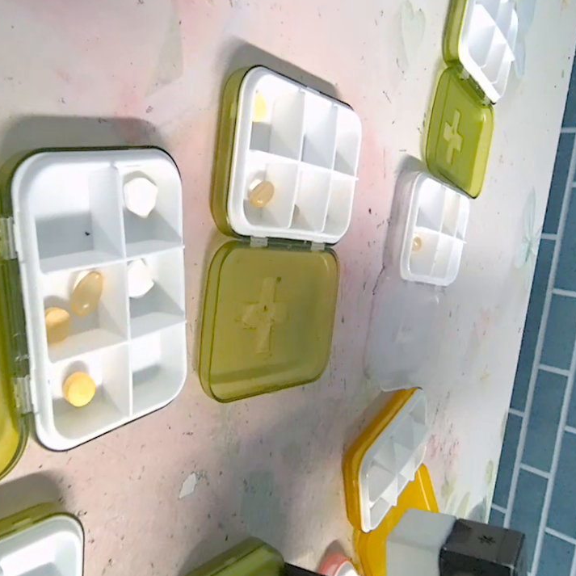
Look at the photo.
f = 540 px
Query: What's the distance to the white tray at (80,233) from the camera position?
Result: ~177 millimeters
Query: From the image, estimate how long the white tray at (80,233) really is.
Result: ~93 millimeters
